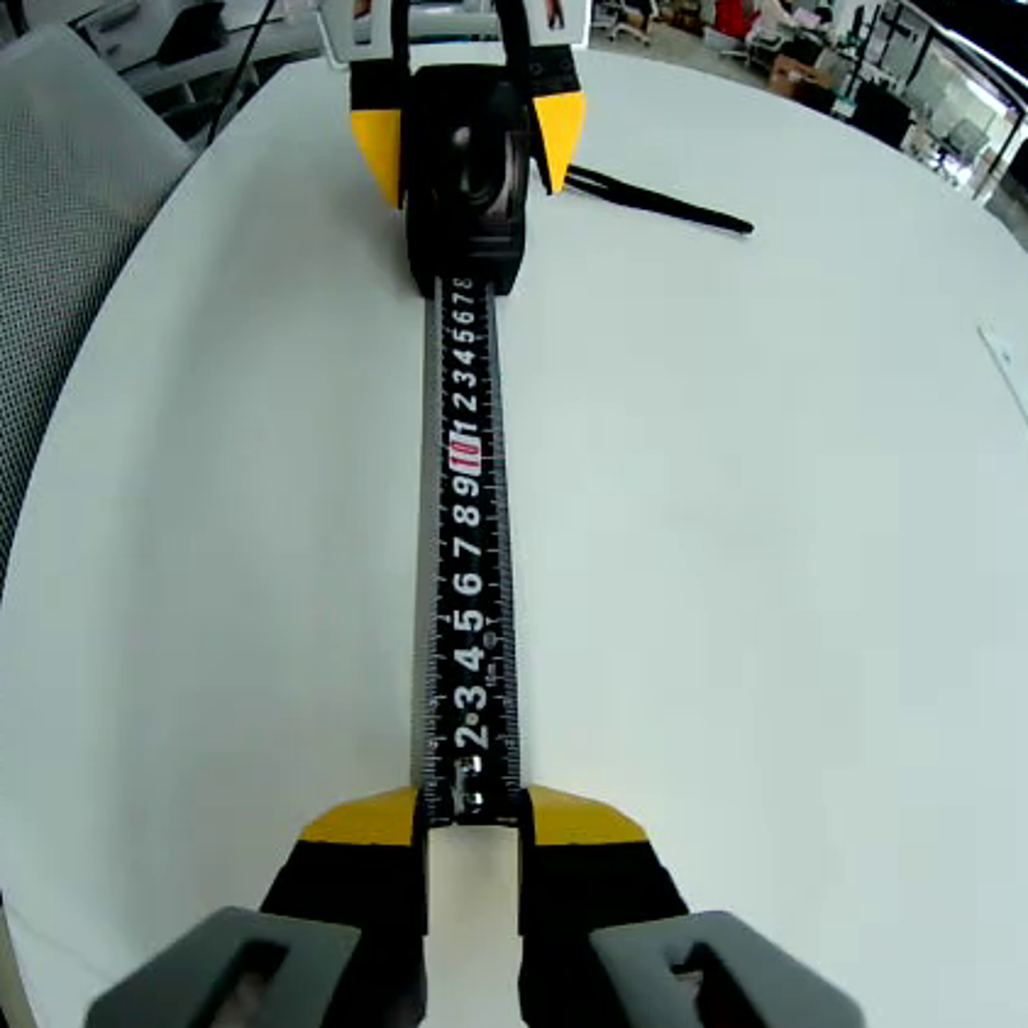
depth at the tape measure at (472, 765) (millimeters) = 117
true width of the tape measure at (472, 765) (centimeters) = 2.2
